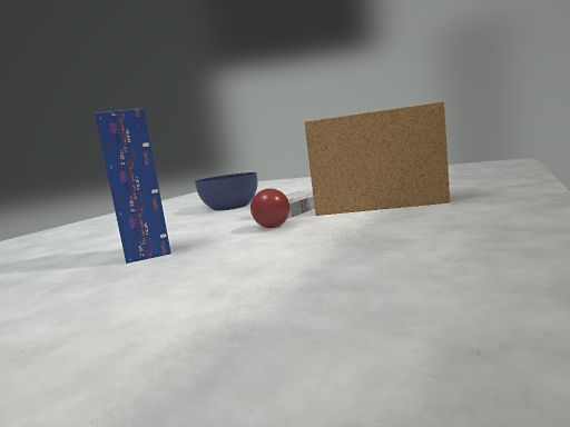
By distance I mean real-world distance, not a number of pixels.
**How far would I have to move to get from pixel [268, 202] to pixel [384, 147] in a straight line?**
19.0 centimeters.

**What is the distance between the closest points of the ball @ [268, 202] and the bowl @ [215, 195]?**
19.4 centimeters.

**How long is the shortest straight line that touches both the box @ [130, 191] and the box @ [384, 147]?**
22.4 centimeters.

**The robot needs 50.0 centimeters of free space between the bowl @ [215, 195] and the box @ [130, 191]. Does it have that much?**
Nope.

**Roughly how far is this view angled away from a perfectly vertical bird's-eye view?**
80 degrees.

